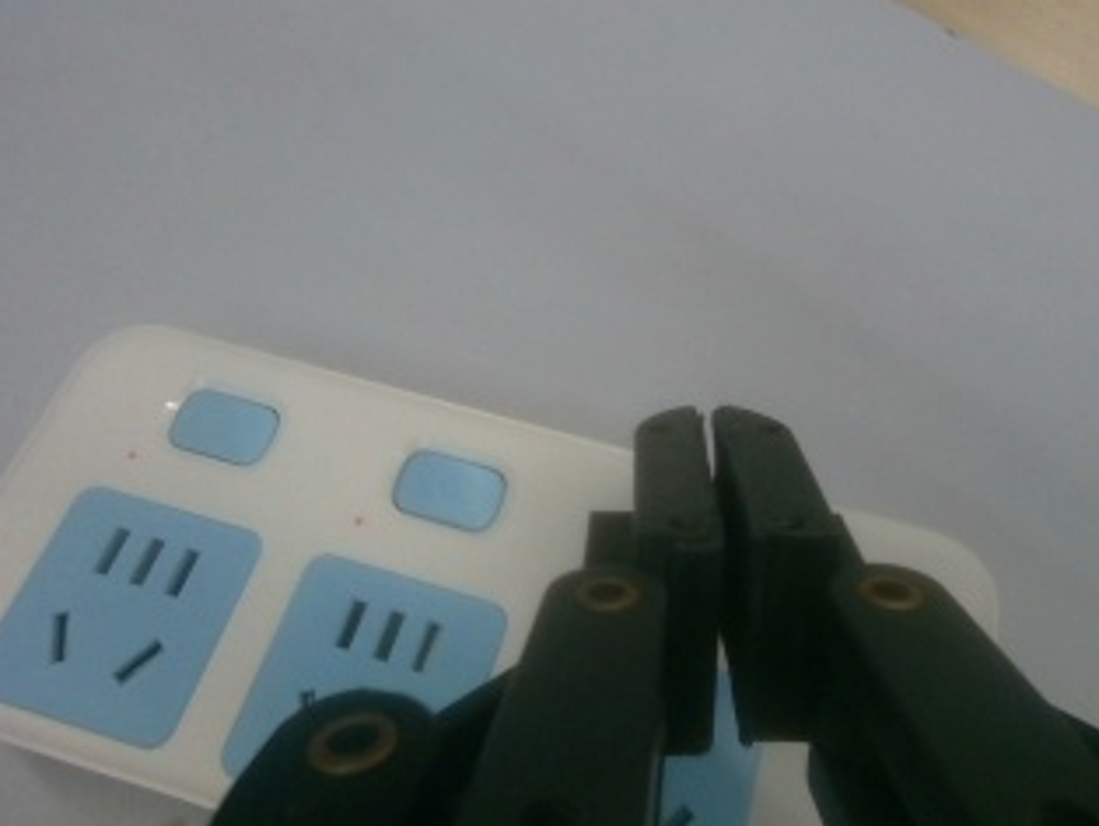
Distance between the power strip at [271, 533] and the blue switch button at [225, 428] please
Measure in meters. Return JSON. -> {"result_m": 0.02}
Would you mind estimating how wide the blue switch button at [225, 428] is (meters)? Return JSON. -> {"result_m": 0.01}
